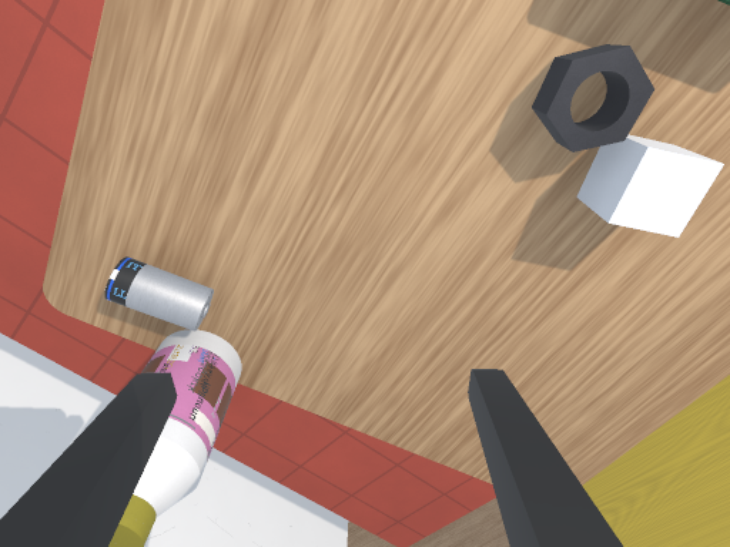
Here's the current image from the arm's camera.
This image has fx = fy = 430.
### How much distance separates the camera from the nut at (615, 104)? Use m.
I'd estimate 0.192 m.

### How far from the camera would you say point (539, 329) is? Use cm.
I'd estimate 26.7 cm.

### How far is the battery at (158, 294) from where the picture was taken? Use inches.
I'd estimate 9.1 in.

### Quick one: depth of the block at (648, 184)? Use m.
0.185 m or so.

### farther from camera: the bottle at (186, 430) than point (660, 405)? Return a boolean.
false

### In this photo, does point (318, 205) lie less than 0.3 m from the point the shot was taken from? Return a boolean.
true

